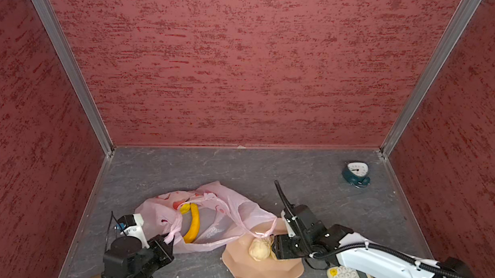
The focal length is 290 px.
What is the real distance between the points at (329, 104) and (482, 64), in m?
0.440
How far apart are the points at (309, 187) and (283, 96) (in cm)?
35.9
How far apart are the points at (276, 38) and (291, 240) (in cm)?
61.1
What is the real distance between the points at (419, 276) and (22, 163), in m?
0.931
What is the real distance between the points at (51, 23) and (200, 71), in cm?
45.4
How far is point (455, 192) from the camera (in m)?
0.894
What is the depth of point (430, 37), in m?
0.912
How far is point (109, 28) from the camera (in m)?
0.885
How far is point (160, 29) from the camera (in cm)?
88.2
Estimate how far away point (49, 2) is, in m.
0.829
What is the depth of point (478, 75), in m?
0.810
